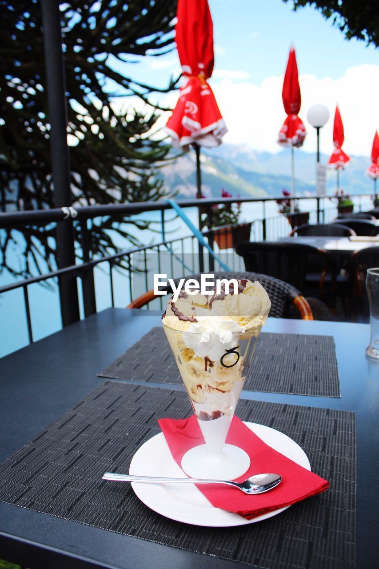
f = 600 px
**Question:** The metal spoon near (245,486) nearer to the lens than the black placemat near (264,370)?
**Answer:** Yes.

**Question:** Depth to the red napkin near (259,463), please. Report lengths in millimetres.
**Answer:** Approximately 654mm.

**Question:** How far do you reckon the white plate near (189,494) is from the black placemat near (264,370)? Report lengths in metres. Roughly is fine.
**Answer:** Approximately 0.41m.

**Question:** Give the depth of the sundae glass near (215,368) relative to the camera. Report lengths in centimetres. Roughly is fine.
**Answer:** Approximately 61cm.

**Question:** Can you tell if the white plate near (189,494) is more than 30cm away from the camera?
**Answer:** Yes.

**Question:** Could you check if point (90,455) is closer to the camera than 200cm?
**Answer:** Yes.

